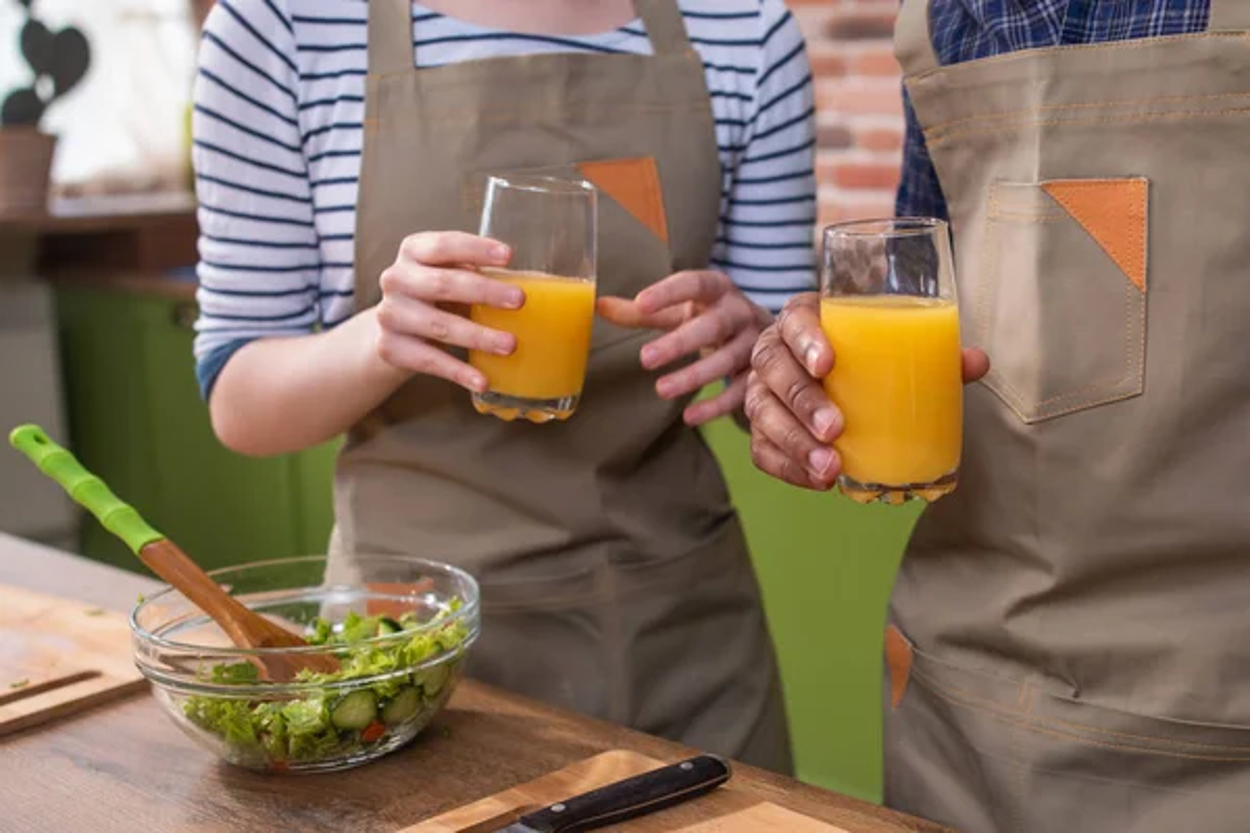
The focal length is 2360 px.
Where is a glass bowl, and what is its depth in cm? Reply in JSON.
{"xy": [344, 623], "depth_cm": 144.9}
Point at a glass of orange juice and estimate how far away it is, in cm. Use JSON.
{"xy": [894, 359], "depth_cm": 138.0}
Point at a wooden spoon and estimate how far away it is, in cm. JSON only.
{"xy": [171, 559], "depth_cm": 141.6}
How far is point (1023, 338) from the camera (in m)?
1.458
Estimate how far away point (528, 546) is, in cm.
163.8
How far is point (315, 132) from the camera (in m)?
1.608
